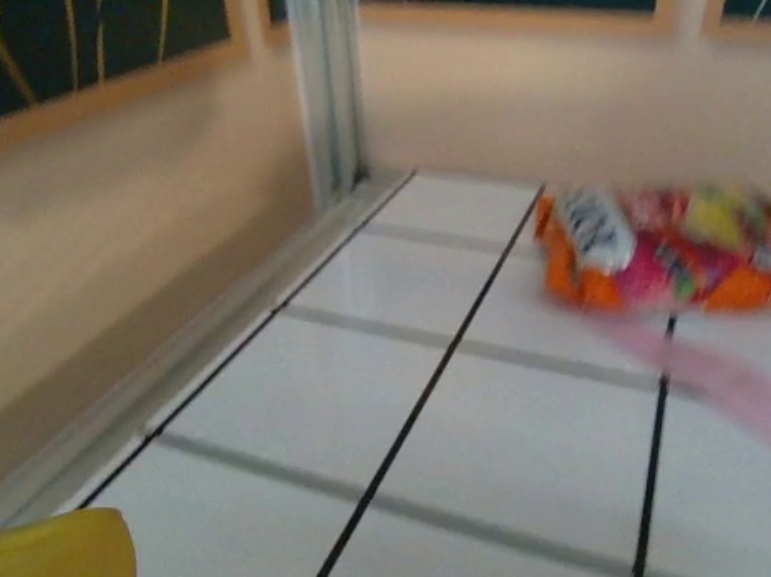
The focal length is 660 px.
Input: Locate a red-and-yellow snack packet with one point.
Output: column 690, row 249
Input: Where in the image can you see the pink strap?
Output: column 765, row 402
